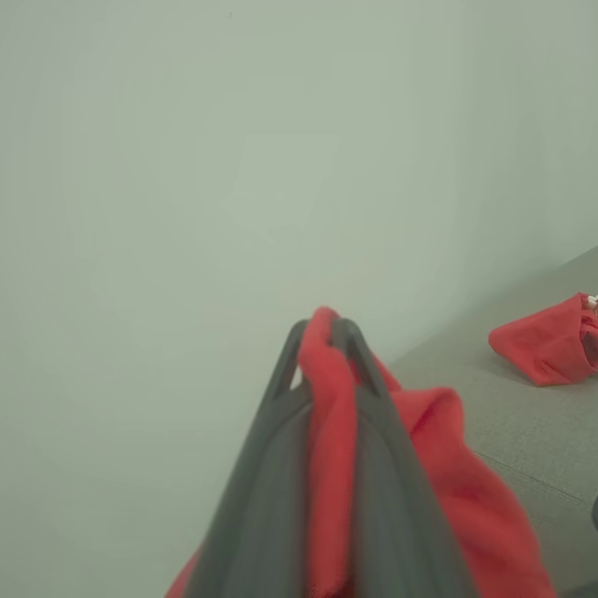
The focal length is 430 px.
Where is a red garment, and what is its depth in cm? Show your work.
Pixel: (556, 344)
Opposite edges: (545, 309), (576, 382)
Size in the image = √((576 − 545)² + (382 − 309)²) = 79 px
Physical size ≈ 9.9 cm
Distance from the camera = focal length × physical size ÷ size in the image = 430 × 9.9 ÷ 79 = 53.9 cm
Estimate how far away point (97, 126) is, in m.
0.48
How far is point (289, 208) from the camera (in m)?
0.67
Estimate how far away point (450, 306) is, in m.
0.99
